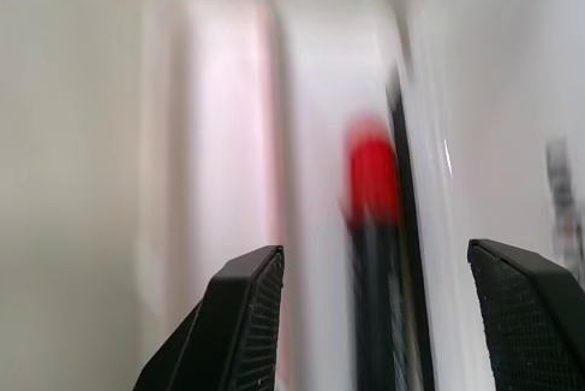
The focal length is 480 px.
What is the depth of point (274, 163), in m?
0.17
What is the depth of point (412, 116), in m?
0.17
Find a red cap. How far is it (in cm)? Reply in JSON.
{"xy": [372, 155], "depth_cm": 15.9}
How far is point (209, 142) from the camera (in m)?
0.17
